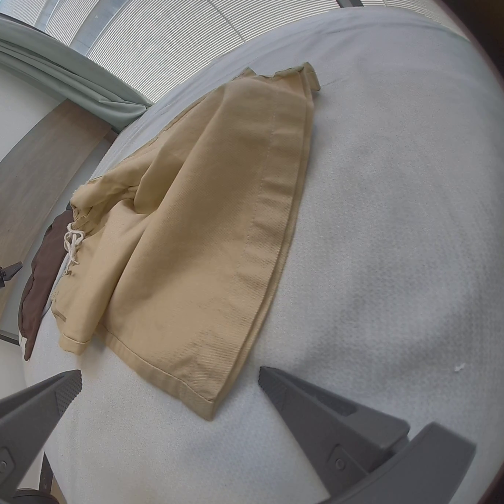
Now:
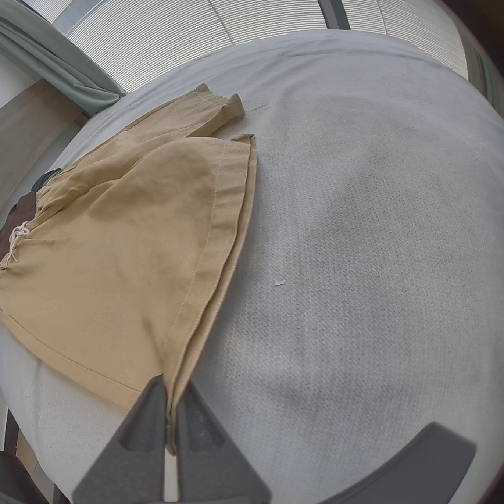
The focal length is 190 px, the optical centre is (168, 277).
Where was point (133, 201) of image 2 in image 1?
[197, 212]
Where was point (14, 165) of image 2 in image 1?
[49, 185]
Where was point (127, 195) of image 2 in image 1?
[187, 202]
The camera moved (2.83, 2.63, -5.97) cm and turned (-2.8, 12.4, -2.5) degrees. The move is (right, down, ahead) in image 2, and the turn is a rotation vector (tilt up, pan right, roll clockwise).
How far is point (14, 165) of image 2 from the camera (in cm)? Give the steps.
Same point in image 1: (49, 185)
Lens distortion: too large to triangulate
Depth by eye ≈ 76.5 cm
